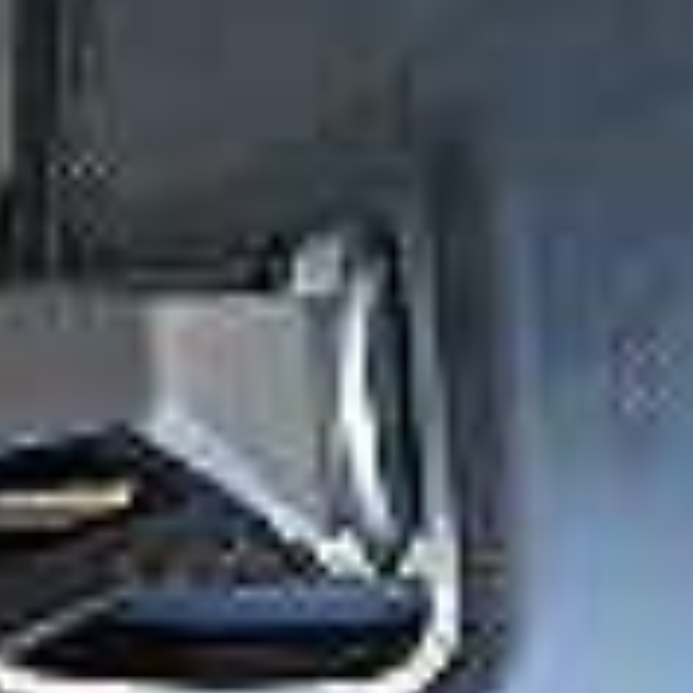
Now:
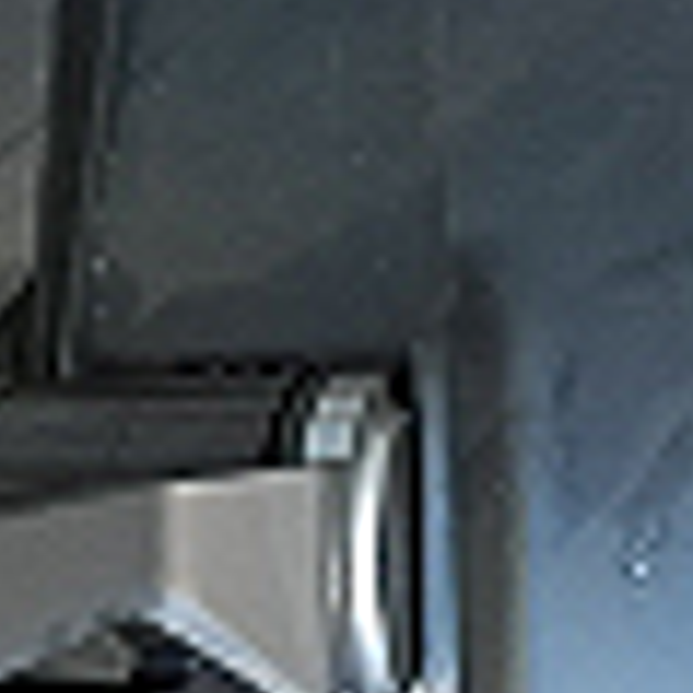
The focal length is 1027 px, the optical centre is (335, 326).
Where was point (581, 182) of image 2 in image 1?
[549, 32]
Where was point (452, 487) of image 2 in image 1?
[439, 333]
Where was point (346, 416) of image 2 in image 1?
[326, 262]
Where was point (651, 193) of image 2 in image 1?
[619, 37]
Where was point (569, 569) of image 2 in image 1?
[560, 413]
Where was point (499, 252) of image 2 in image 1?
[472, 109]
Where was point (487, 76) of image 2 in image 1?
out of view
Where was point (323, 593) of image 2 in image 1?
[315, 421]
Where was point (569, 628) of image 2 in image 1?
[563, 466]
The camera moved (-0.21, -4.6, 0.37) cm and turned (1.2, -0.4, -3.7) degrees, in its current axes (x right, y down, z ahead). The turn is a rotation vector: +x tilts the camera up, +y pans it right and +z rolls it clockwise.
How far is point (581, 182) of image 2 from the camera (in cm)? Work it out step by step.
Match in image 1: (549, 32)
Lens distortion: small
Without the rotation = (549, 32) rotated by (-1.2, 0.4, 3.7) degrees = (573, 69)
Parallax in y = 69 - 182 = -113 px
Pixels from centre = 69 - 326 = -257 px
Depth = (focal length * move down - pixels from centre * move ahead) / parallax = (1027 * (-4.6) - (-257) * 0.37) / (-113) = (-4724.2 - (-95.09)) / (-113) = -4629.11 / (-113) = 41.0 cm
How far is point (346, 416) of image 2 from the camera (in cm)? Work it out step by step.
Match in image 1: (326, 262)
Lens distortion: small
Without the rotation = (326, 262) rotated by (-1.2, 0.4, 3.7) degrees = (337, 283)
Parallax in y = 283 - 416 = -133 px
Pixels from centre = 283 - 326 = -43 px
Depth = (focal length * move down - pixels from centre * move ahead) / parallax = (1027 * (-4.6) - (-43) * 0.37) / (-133) = (-4724.2 - (-15.91)) / (-133) = -4708.29 / (-133) = 35.4 cm
